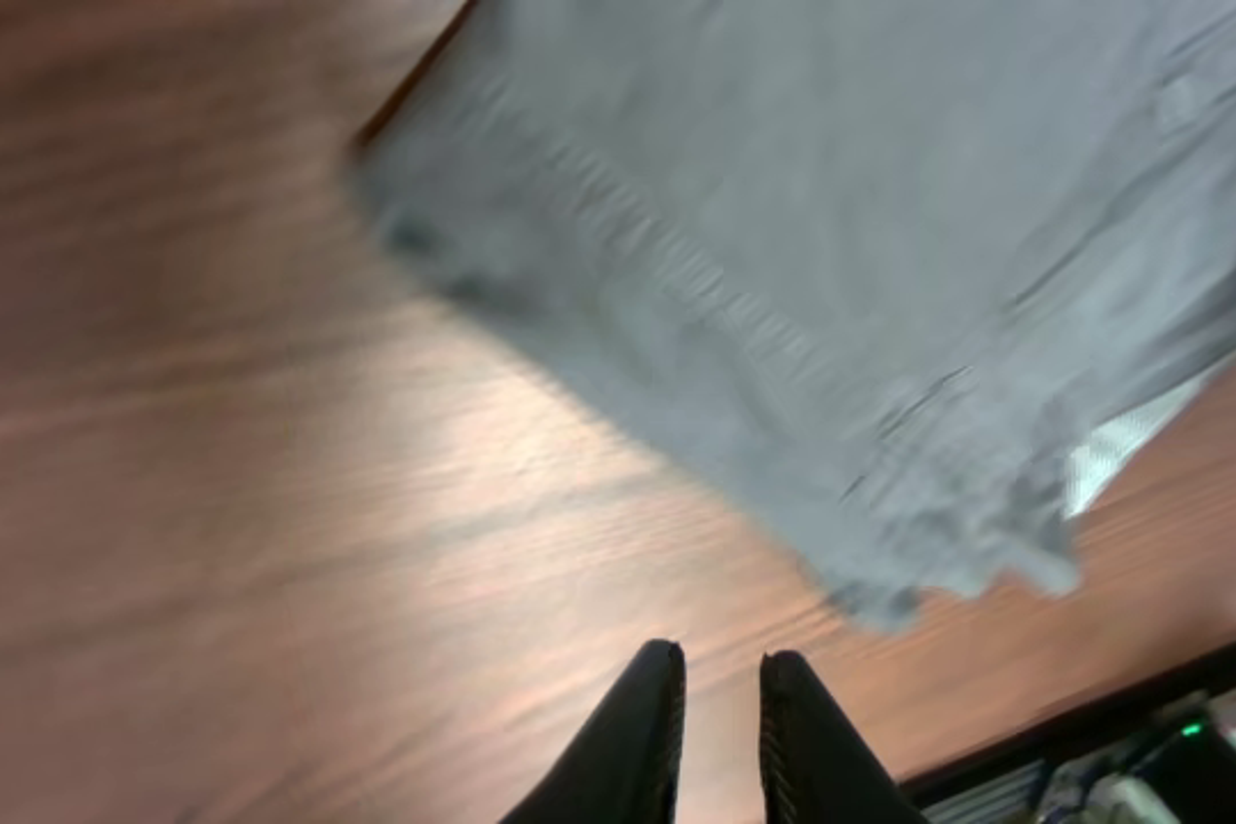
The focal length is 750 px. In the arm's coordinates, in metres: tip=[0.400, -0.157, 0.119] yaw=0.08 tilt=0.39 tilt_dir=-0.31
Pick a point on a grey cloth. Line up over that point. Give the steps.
Grey cloth: pixel (852, 227)
Where the gripper would land: (548, 281)
Gap right in the picture ≈ 0.088 m
Gap up in the picture ≈ 0.004 m
Picture right, in the arm's axes = (cos(yaw), sin(yaw)) = (cos(0.08), sin(0.08)) = (0.997, 0.080)
Picture up, in the arm's axes = (-sin(yaw), cos(yaw)) = (-0.080, 0.997)
Move = gap right × picture right + gap up × picture up = 0.088 × (0.997, 0.080) + 0.004 × (-0.080, 0.997) = (0.087, 0.011) m
Goal = tip + move = (0.400, -0.157) + (0.087, 0.011) = (0.487, -0.146) m
Length of the move = √(0.087² + 0.011²) = 0.088 m
Lined up before moving (within 0.02 m)? 0.088 ≥ 0.02, so no
